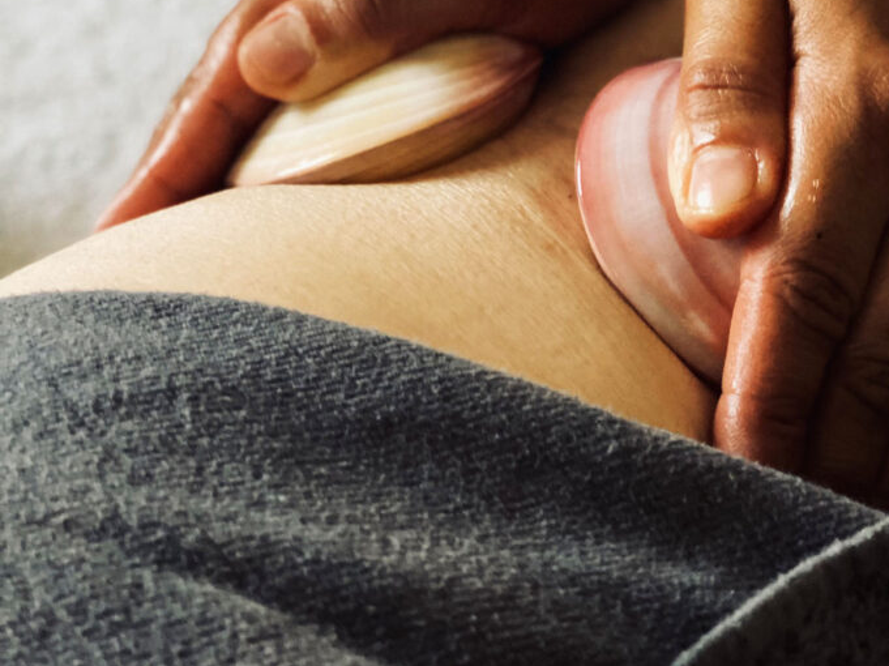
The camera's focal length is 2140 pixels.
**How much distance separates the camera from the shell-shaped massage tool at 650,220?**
around 424 millimeters

